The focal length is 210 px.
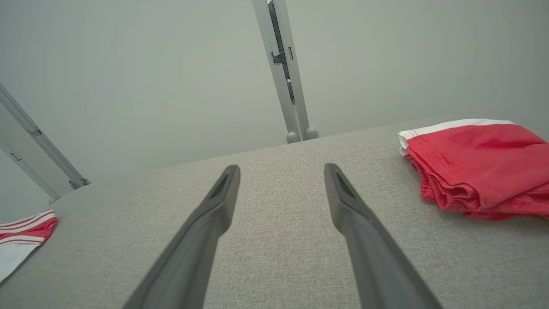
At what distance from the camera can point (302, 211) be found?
0.258m

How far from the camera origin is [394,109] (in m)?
0.662

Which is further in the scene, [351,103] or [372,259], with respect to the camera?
[351,103]

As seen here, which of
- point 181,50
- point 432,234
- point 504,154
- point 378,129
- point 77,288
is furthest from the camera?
point 181,50

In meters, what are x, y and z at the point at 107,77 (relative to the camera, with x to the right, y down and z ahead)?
(-0.552, -0.255, 0.685)

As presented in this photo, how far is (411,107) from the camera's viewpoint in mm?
654

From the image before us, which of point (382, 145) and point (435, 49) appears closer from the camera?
point (382, 145)

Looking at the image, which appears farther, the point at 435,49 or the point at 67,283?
the point at 435,49

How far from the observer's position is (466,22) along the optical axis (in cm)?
52.1

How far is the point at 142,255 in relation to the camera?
265 mm

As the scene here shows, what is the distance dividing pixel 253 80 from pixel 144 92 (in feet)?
1.236

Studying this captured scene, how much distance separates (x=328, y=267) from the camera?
196 mm

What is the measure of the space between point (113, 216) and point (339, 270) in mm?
375

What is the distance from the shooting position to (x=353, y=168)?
0.304 meters

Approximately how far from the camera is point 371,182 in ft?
0.888

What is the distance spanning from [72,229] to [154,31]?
548 millimetres

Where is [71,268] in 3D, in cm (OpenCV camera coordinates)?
(-28.3, 16.0, 28.1)

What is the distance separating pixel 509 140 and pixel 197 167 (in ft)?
1.592

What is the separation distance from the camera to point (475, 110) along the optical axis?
636mm

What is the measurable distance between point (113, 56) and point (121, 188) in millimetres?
464

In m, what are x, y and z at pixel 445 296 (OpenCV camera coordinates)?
(0.131, 0.109, 0.156)

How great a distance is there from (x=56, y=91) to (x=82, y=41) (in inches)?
9.42

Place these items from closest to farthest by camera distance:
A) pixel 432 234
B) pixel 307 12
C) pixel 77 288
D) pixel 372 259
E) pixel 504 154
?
pixel 372 259, pixel 432 234, pixel 504 154, pixel 77 288, pixel 307 12
